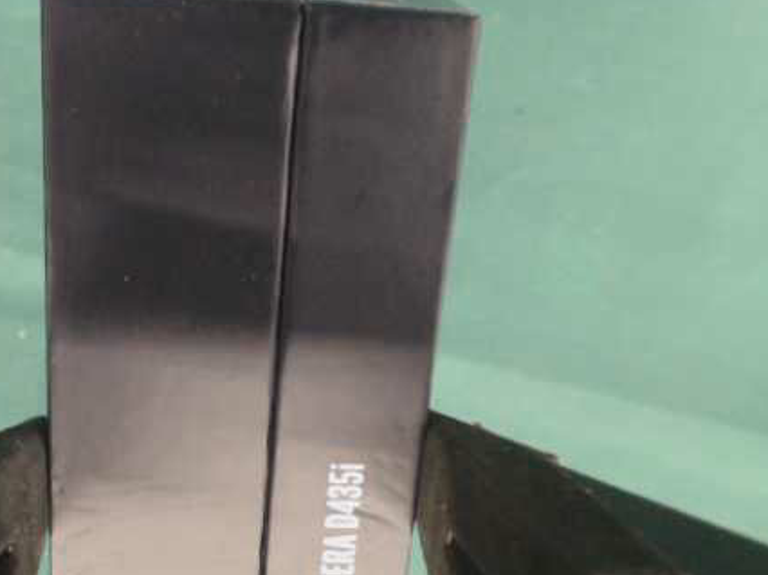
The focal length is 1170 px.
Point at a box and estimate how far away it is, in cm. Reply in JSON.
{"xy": [386, 56], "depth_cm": 12.9}
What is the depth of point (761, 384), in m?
0.334
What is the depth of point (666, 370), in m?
0.334
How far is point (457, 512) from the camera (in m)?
0.132
